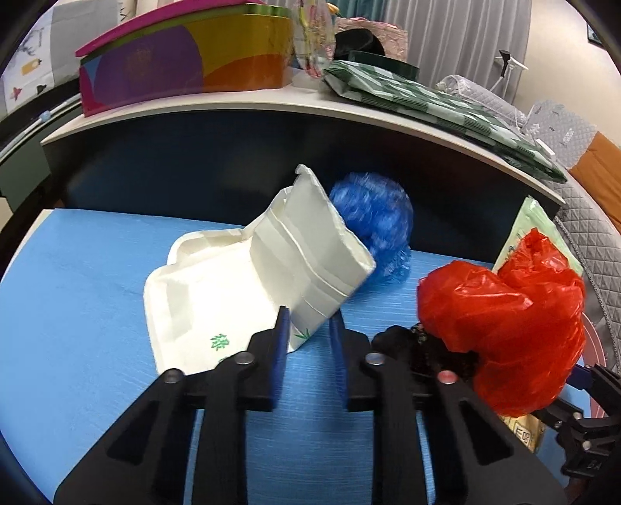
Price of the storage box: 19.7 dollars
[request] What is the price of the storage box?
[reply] 19.7 dollars
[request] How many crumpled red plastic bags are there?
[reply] One
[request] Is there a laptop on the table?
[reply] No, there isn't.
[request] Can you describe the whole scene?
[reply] Black gripper jaws reach over a blue table holding a bent white disposable food container and some crumpled plastic. Behind them is a curved raised shelf with a colourful box and a green checked item on it. A bed with grey quilted bedding and a grey curtain can be seen in the background.
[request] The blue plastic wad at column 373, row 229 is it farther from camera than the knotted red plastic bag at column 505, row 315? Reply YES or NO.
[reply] YES
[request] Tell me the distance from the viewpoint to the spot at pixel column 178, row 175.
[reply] 15.8 cm
